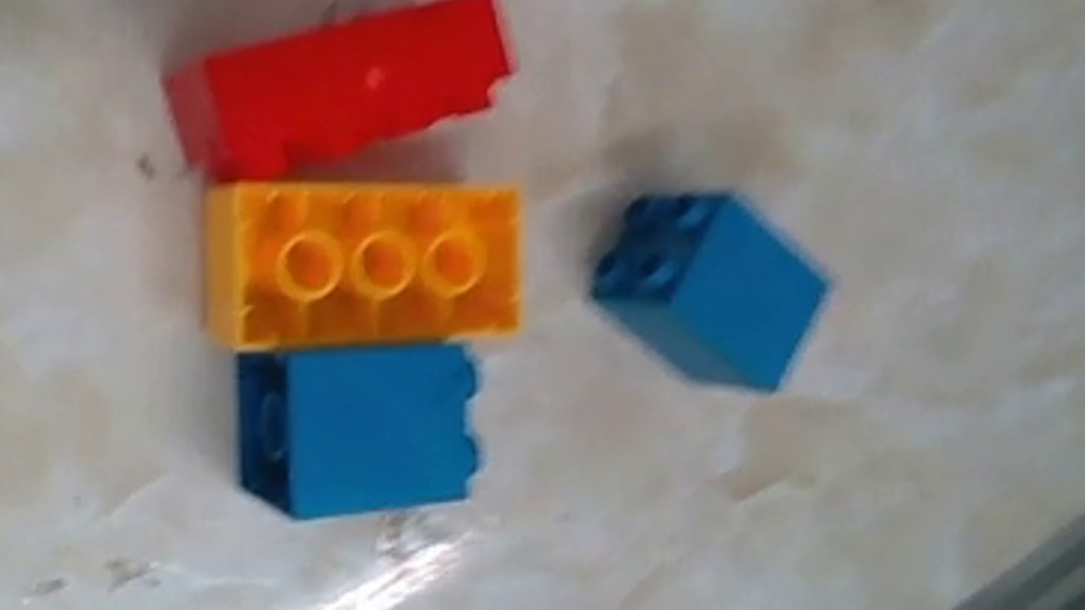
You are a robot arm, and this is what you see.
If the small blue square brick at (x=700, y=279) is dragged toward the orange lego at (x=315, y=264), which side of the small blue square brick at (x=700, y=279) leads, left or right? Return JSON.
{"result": "left"}
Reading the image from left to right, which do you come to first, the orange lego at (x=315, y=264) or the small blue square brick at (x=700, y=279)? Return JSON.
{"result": "the orange lego"}
